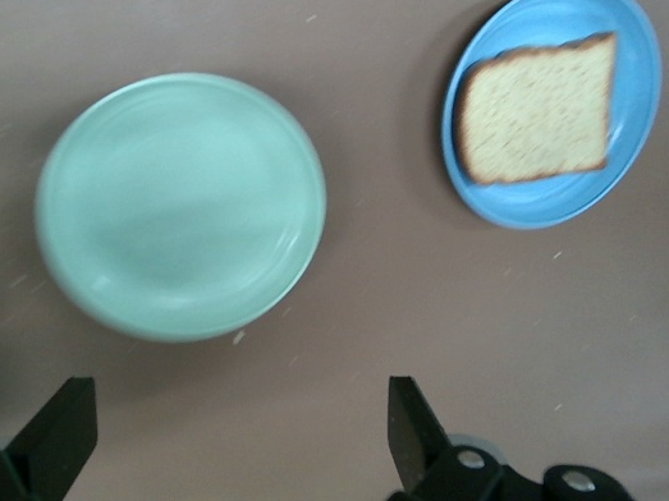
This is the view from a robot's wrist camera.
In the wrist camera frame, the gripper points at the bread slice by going up.
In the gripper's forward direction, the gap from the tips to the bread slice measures 23.8 cm.
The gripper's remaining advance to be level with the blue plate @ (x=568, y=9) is 24.4 cm.
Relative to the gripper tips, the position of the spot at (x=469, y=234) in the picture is higher.
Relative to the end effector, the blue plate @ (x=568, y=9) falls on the right.
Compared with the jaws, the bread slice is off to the right.
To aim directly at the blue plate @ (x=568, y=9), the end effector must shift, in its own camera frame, up.
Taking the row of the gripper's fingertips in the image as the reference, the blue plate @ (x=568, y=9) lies above it.
